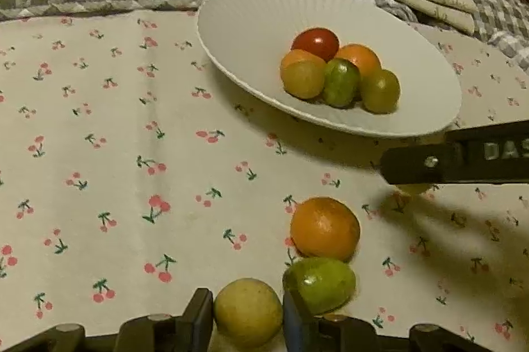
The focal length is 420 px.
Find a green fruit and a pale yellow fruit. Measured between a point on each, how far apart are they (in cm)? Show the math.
Green fruit: at (324, 283), depth: about 19.0 cm
Pale yellow fruit: at (246, 305), depth: about 14.6 cm
Difference in the image plane: about 3.6 cm
Depth difference = 19.0 - 14.6 = 4.4 cm
Total distance = sqrt(difference in the image plane^2 + depth difference^2) = sqrt(3.6^2 + 4.4^2) = 5.7 cm
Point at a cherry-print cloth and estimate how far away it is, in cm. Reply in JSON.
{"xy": [5, 181], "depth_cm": 21.5}
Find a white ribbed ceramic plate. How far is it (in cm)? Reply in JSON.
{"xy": [249, 22], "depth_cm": 32.4}
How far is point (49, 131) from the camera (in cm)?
24.2
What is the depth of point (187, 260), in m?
0.21
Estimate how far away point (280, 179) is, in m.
0.25
